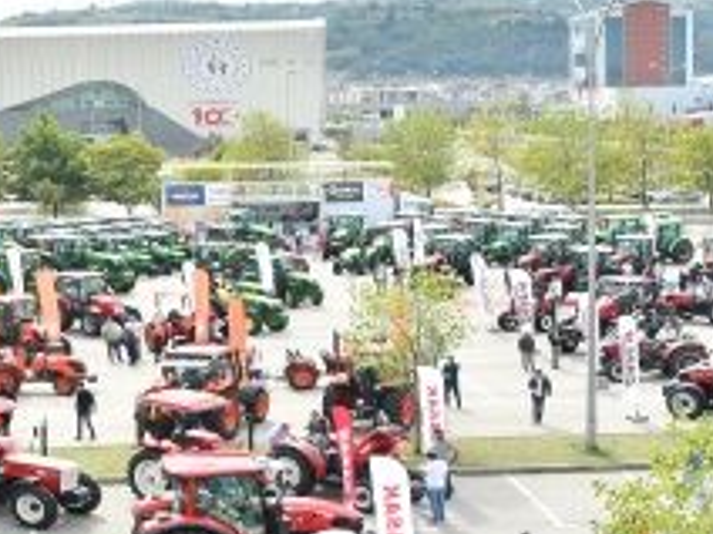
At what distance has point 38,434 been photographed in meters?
23.1

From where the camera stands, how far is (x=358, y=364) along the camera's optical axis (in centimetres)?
2495

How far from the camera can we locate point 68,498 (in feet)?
63.8

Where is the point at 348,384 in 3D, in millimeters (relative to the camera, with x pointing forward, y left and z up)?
(24831, 172, -1972)

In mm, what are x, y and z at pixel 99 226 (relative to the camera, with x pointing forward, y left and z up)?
(53194, 9442, 1485)

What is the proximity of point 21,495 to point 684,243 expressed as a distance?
105 ft

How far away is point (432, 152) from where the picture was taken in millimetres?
71234

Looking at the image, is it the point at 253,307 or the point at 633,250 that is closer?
the point at 253,307

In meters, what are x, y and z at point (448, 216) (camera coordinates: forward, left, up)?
(53.78, -3.21, 1.81)

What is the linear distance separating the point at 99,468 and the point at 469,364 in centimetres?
1166

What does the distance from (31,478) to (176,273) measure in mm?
26918

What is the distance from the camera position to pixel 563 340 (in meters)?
32.6

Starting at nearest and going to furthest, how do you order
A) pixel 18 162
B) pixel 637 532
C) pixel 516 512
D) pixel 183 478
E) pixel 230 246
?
pixel 637 532, pixel 183 478, pixel 516 512, pixel 230 246, pixel 18 162

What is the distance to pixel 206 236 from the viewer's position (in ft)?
162

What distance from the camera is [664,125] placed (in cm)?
8041

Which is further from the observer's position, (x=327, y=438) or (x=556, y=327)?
(x=556, y=327)

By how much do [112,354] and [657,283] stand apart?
1368 cm

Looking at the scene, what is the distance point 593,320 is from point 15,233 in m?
30.7

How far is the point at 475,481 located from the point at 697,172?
5259 centimetres

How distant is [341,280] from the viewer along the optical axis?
45.1 metres

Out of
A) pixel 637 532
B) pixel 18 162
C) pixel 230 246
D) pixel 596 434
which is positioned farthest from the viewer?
pixel 18 162

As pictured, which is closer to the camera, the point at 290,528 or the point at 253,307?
the point at 290,528

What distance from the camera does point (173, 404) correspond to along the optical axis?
2096 cm
